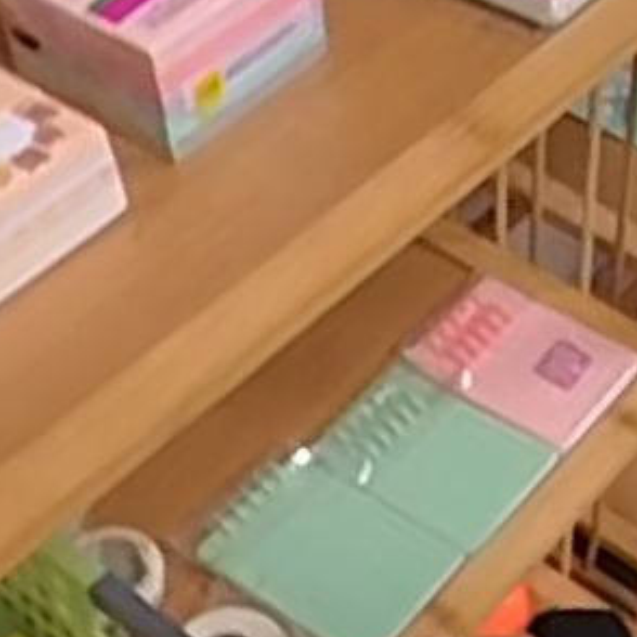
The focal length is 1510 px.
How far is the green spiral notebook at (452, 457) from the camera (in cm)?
76.7
